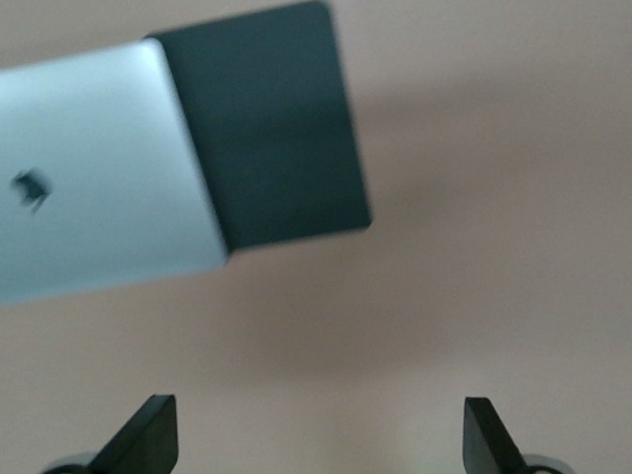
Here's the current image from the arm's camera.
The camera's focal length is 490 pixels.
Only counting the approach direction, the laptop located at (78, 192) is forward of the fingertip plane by 28.2 centimetres.
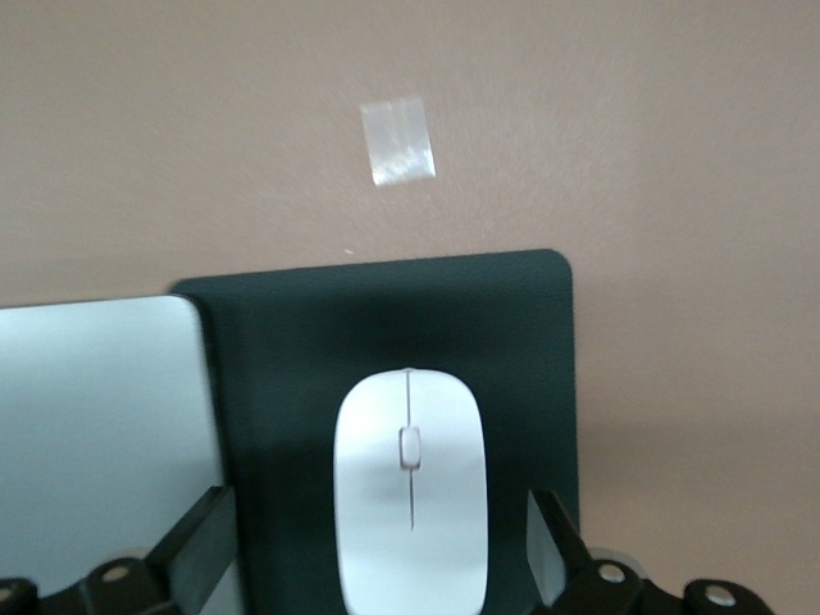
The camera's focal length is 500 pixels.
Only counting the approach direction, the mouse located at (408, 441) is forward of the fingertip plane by 2.8 centimetres.
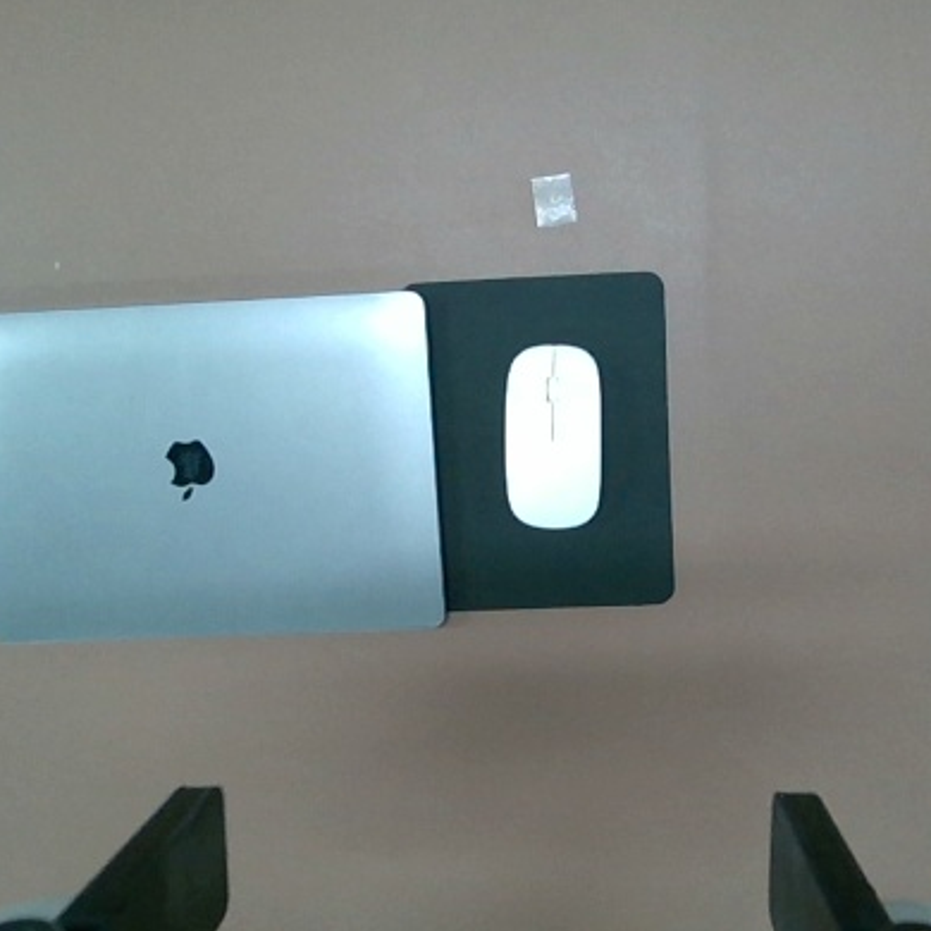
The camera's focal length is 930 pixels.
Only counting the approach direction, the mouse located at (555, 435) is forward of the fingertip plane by 41.4 centimetres.
